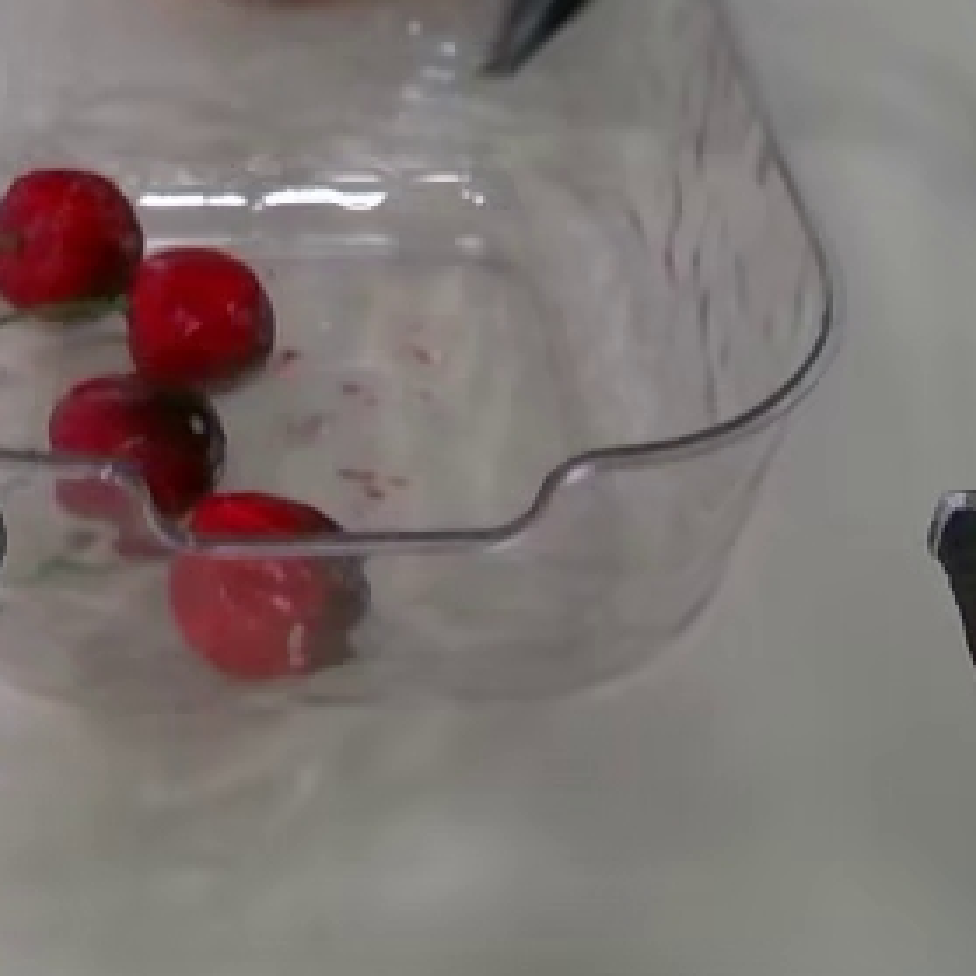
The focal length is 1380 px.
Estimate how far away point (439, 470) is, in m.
0.267
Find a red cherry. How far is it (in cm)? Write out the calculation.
Pixel: (197, 320)
Opposite edges: (127, 318), (271, 318)
Span in pixels = 271 - 127 = 144 px
True span ≈ 2.8 cm
Depth = focal length × true span / span in pixels = 1380 × 2.8 / 144 = 26.8 cm
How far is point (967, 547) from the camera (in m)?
0.099
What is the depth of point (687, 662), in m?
0.241
